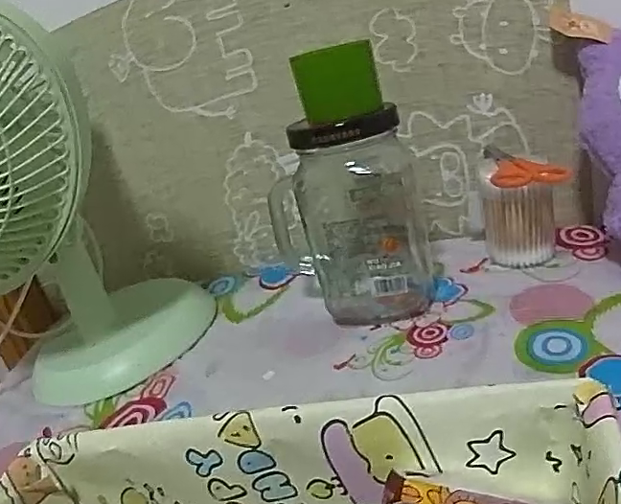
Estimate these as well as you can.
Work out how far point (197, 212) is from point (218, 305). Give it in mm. It's about 98 millimetres.
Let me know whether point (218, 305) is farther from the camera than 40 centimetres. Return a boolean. true
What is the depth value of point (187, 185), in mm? 537 millimetres.
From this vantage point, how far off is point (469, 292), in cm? 40.4 centimetres, roughly.
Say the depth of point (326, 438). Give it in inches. The depth is 6.2 inches.
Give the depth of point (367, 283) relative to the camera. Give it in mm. Estimated at 380 millimetres.
